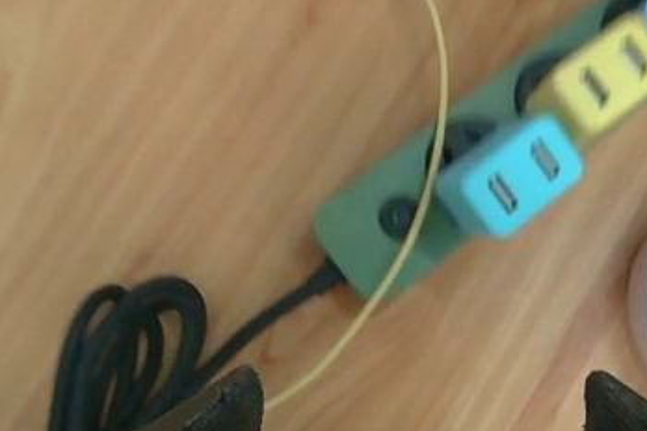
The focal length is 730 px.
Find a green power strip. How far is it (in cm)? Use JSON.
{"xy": [350, 233], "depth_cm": 27.8}
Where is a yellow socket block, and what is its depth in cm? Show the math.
Location: (610, 75)
Endpoints: (575, 52), (626, 114)
Apparent size = √((626 − 575)² + (114 − 52)²) = 80 px
Actual size ≈ 2.6 cm
Distance from the camera = focal length × actual size ÷ apparent size = 730 × 2.6 ÷ 80 = 23.7 cm
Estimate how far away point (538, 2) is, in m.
0.322
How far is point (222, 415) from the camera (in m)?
0.127
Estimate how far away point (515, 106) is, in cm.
28.1
